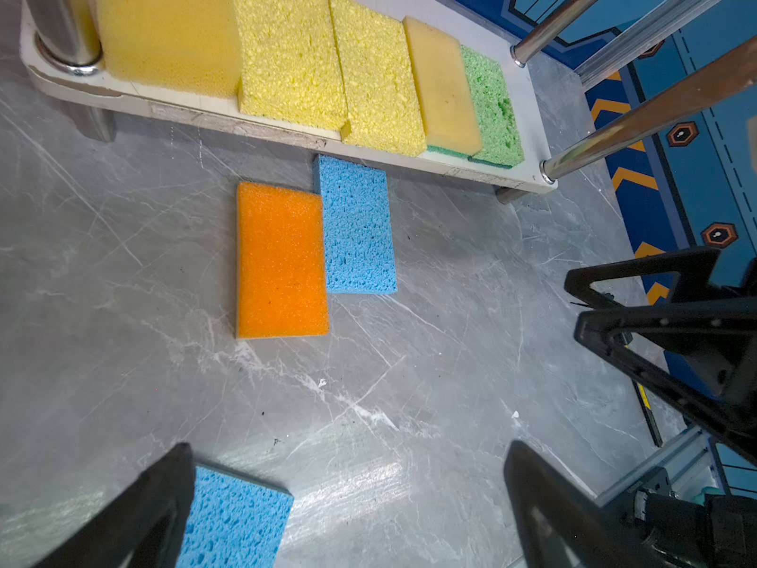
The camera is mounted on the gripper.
Operator: Taking depth into account, what's the distance between the green sponge near (503, 152) and the yellow sponge near (169, 44) in cm? Tell me briefly.
Robot: 29.4 cm
Operator: I'm about to grab the orange sponge near (282, 300). How wide is it in cm? Tell me briefly.
Robot: Close to 6.9 cm.
Operator: Range to the orange sponge near (282, 300) in cm? Answer in a sentence.
Robot: It's about 24.4 cm away.
Operator: Depth-wise, which is further back, the green sponge near (503, 152) or the yellow sponge near (169, 44)? Answer in a sentence.
Robot: It's the green sponge.
